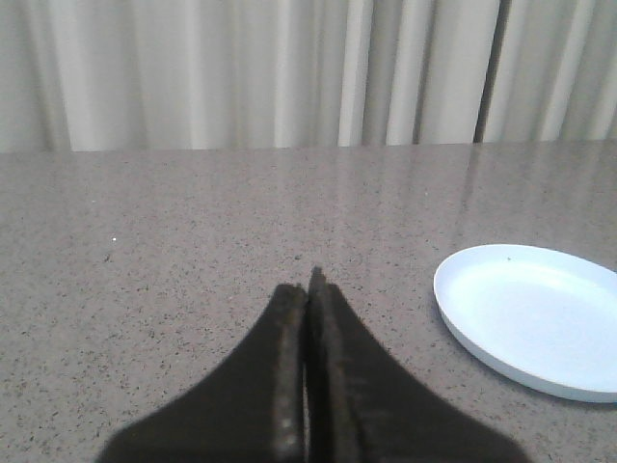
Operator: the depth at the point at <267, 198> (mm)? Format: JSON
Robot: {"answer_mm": 589}
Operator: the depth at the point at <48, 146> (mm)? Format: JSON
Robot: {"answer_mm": 720}
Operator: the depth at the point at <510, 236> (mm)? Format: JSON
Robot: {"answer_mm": 520}
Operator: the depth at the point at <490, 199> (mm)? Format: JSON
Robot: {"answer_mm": 610}
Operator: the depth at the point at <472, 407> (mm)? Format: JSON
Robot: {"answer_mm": 310}
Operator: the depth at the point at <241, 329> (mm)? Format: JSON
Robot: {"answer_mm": 370}
